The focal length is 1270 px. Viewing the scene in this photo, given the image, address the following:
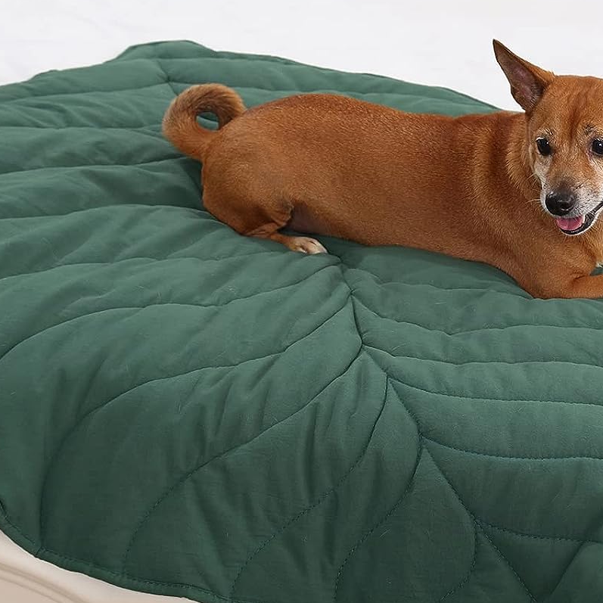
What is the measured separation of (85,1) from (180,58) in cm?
41

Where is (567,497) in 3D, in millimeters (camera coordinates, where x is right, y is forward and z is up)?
(202, 971, -149)

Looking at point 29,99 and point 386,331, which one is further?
point 29,99

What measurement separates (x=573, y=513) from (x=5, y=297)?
54 cm

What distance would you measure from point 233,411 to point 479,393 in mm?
205

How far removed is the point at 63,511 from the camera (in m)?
1.06

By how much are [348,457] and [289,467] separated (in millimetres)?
48

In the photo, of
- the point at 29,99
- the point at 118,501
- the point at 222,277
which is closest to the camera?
the point at 118,501

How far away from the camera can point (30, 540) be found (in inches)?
41.8

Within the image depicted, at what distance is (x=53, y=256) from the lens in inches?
49.9

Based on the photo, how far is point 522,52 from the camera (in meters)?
1.91

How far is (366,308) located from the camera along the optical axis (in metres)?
1.21

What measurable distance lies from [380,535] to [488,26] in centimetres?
122

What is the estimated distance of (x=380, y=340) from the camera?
114 cm

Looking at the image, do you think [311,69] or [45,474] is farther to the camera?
[311,69]

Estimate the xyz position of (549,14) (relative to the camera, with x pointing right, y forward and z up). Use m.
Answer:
(0.41, 2.07, 0.47)

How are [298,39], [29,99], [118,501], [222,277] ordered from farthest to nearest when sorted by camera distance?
[298,39], [29,99], [222,277], [118,501]

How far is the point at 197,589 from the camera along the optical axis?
102cm

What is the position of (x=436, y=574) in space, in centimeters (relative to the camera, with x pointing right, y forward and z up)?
(10, 99, -21)

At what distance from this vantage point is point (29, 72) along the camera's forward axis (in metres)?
1.84

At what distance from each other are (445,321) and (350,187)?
0.22m

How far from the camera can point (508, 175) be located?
51.1 inches

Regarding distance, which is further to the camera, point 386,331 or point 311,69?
point 311,69
